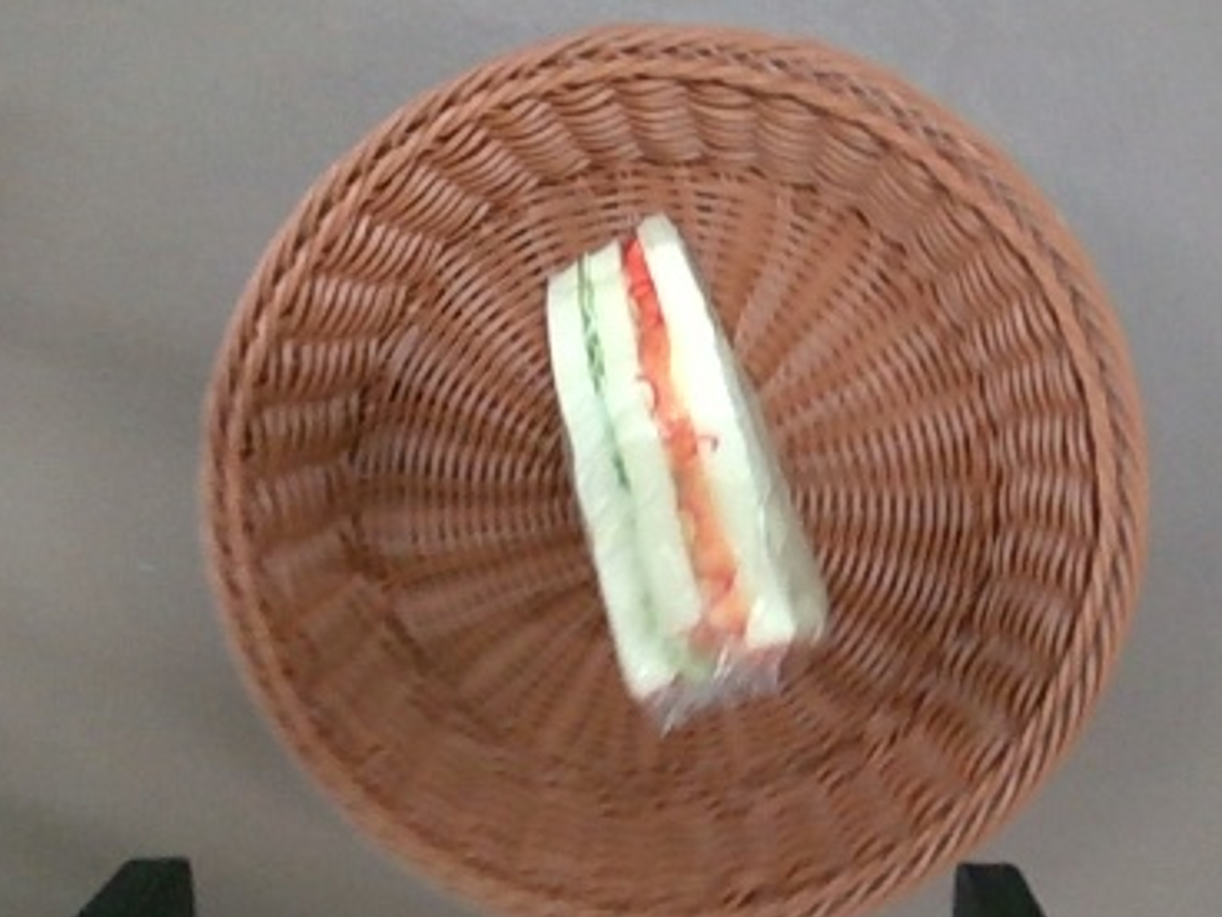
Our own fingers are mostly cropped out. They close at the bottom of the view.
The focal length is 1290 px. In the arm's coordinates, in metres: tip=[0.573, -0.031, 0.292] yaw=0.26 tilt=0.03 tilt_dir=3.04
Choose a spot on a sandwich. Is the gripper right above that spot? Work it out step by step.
Sandwich: pixel (679, 476)
Where the gripper would land: (650, 566)
Gap right in the picture ≈ 0.008 m
Gap up in the picture ≈ 0.021 m
Picture right, in the arm's axes = (cos(yaw), sin(yaw)) = (cos(0.26), sin(0.26)) = (0.966, 0.257)
Picture up, in the arm's axes = (-sin(yaw), cos(yaw)) = (-0.257, 0.966)
Move = gap right × picture right + gap up × picture up = 0.008 × (0.966, 0.257) + 0.021 × (-0.257, 0.966) = (0.002, 0.022) m
New position = tip + move = (0.573, -0.031) + (0.002, 0.022) = (0.575, -0.009) m
Length of the move = √(0.002² + 0.022²) = 0.022 m
Lined up (within 0.02 m)? 0.022 ≥ 0.02, so no
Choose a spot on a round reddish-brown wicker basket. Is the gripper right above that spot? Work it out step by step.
Round reddish-brown wicker basket: pixel (360, 490)
Where the gripper would land: (650, 566)
Gap right in the picture ≈ -0.105 m
Gap up in the picture ≈ 0.002 m
Picture right, in the arm's axes = (cos(yaw), sin(yaw)) = (cos(0.26), sin(0.26)) = (0.966, 0.257)
Picture up, in the arm's axes = (-sin(yaw), cos(yaw)) = (-0.257, 0.966)
Move = gap right × picture right + gap up × picture up = -0.105 × (0.966, 0.257) + 0.002 × (-0.257, 0.966) = (-0.102, -0.025) m
New position = tip + move = (0.573, -0.031) + (-0.102, -0.025) = (0.471, -0.056) m
Length of the move = √((-0.102)² + (-0.025)²) = 0.105 m
Lined up (within 0.02 m)? 0.105 ≥ 0.02, so no
